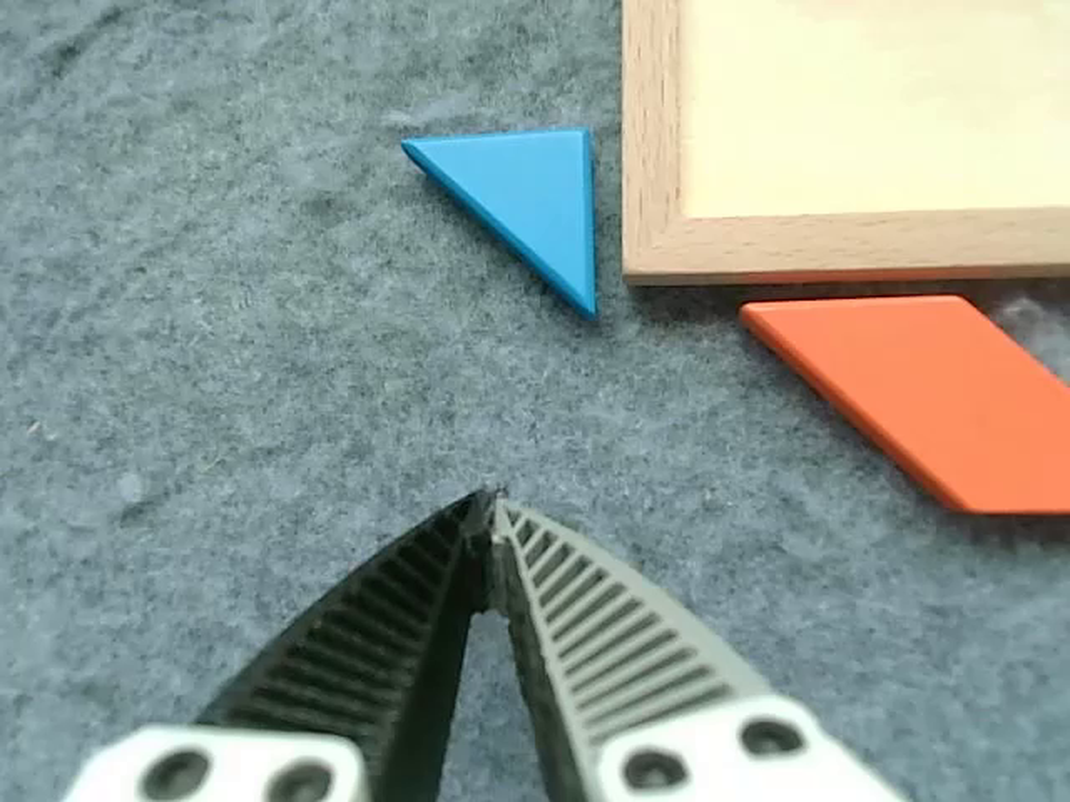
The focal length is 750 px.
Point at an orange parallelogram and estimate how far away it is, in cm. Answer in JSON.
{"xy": [923, 371], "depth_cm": 12.1}
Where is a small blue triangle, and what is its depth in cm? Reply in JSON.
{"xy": [525, 182], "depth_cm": 13.3}
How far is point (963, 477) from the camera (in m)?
0.12
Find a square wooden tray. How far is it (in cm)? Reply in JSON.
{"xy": [815, 141], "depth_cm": 13.3}
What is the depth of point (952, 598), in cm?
12.5
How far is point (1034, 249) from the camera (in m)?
0.12
